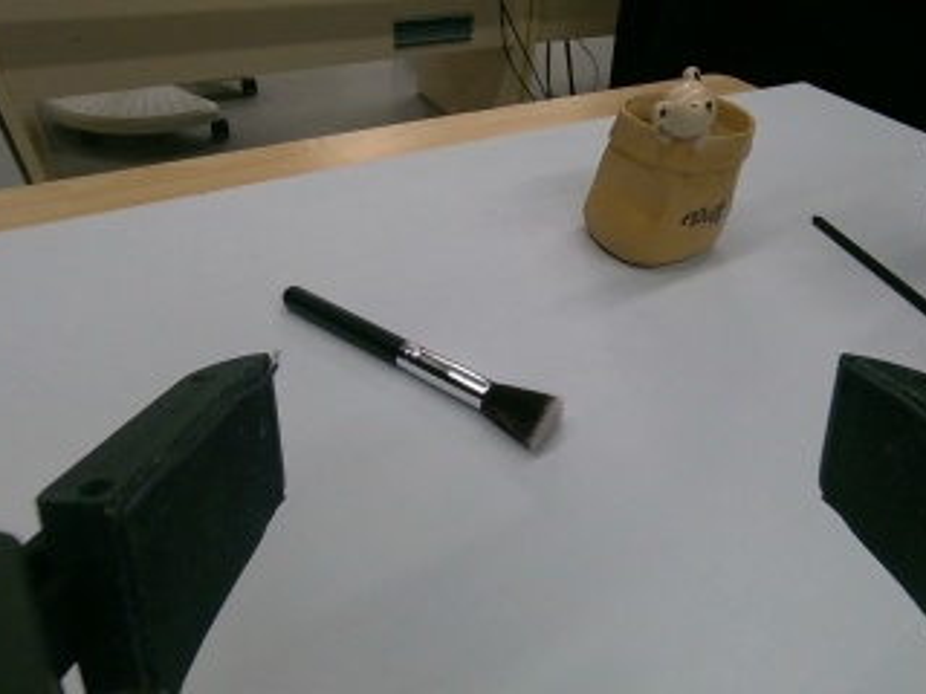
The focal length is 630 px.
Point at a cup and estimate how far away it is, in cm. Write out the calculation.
Location: (658, 203)
Opposite edges: (602, 154), (730, 200)
Apparent span = sqrt((730 - 602)^2 + (200 - 154)^2) = 136 px
Actual span: about 7.5 cm
Distance from the camera = focal length * actual span / apparent span = 630 * 7.5 / 136 = 34.7 cm
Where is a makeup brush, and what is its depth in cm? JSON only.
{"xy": [522, 412], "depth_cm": 25.4}
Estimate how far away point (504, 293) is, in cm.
33.4
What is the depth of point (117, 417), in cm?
25.1
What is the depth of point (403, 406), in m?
0.268
